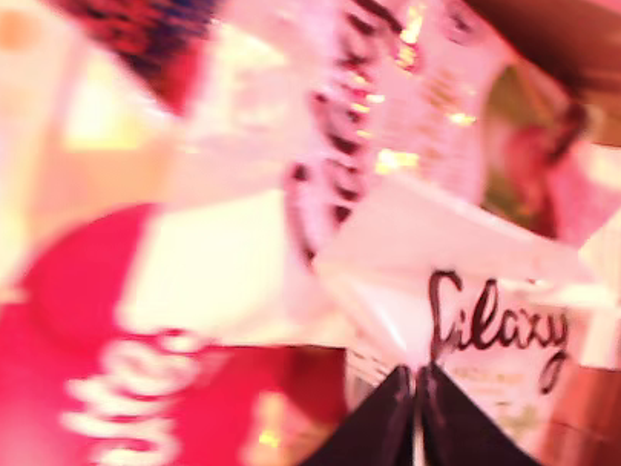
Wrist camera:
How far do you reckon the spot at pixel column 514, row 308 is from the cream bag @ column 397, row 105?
6.3 cm
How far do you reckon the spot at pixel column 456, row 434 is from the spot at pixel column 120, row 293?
9.7 cm
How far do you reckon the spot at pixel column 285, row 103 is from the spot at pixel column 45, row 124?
5.5 cm
